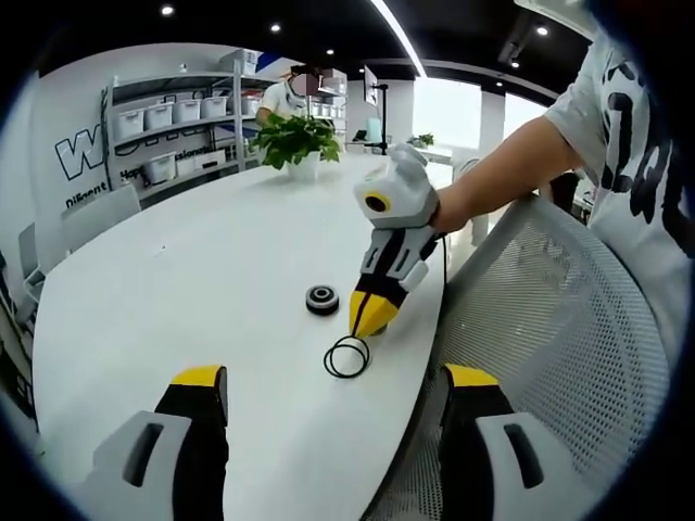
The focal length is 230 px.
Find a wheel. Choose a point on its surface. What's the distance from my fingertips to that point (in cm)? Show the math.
Where the fingertips would meet: at (349, 372), depth ~ 11.6 cm
Wheel: at (323, 299), depth ~ 28.6 cm
Ahead = object depth - fingertip depth = 28.6 - 11.6 = 17.0 cm
Right of the fingertips ~ -2.9 cm
Down from the fingertips ~ -1.5 cm
Total distance = sqrt(ahead**2 + right**2 + down**2) = sqrt(17.0**2 + (-2.9)**2 + (-1.5)**2) = 17.3 cm
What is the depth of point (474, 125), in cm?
406.0
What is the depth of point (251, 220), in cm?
55.2
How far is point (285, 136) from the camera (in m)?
0.763
